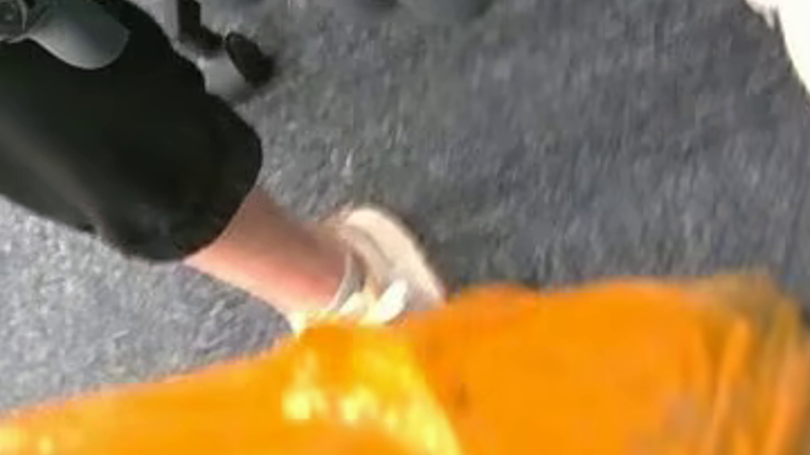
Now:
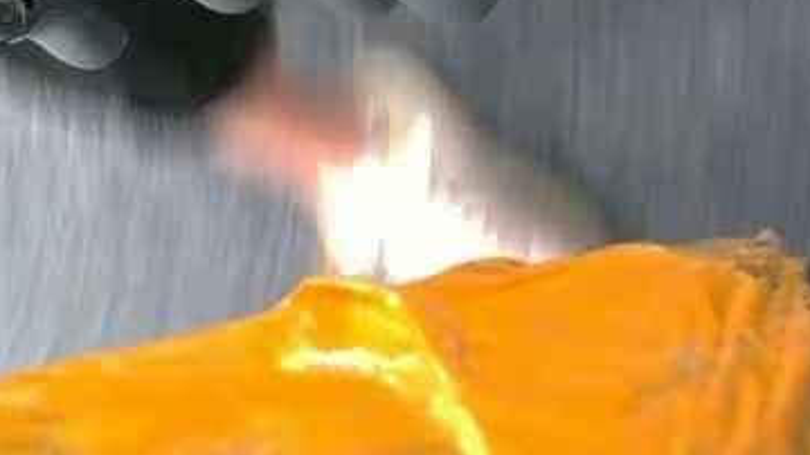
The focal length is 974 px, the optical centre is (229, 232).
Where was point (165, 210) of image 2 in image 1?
[150, 311]
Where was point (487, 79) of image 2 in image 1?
[469, 204]
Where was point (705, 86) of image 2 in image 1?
[676, 224]
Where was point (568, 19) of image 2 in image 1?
[548, 151]
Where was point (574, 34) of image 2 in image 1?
[553, 167]
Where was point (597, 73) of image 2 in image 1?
[574, 205]
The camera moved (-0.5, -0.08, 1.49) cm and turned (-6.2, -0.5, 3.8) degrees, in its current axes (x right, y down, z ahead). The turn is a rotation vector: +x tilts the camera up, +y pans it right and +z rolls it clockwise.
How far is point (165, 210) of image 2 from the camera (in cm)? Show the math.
In image 1: (150, 311)
Lens distortion: small
With the camera's turn undone = (150, 311) rotated by (6.2, 0.5, -3.8) degrees = (161, 210)
Parallax in x = 161 − 165 = -4 px, too small to triangulate
Estimated depth ≈ 83.2 cm
